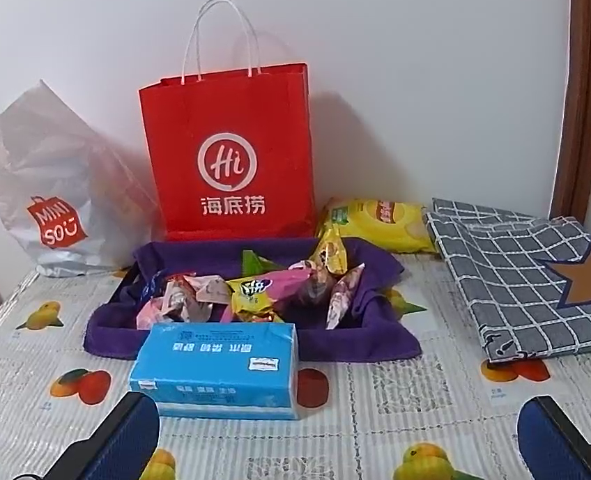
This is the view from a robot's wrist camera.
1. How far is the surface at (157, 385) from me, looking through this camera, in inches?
14.4 inches
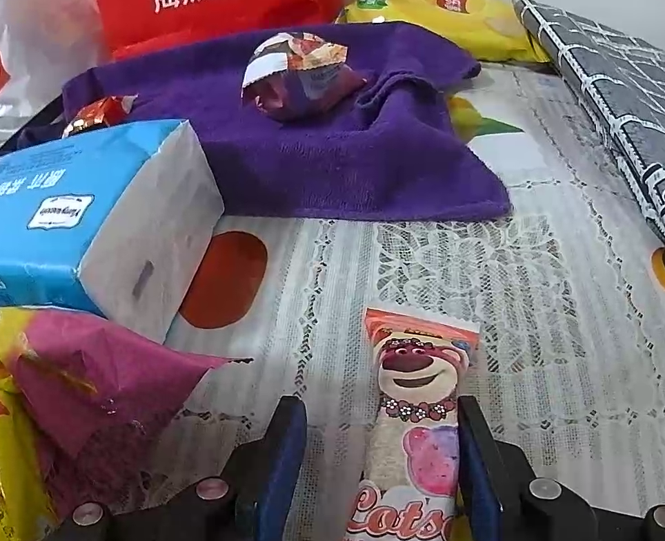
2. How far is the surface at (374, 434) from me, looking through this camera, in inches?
4.1 inches
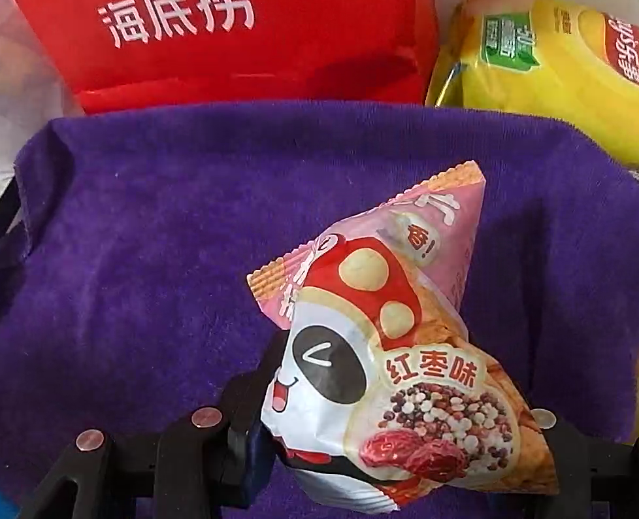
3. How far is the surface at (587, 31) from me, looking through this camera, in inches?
6.0 inches
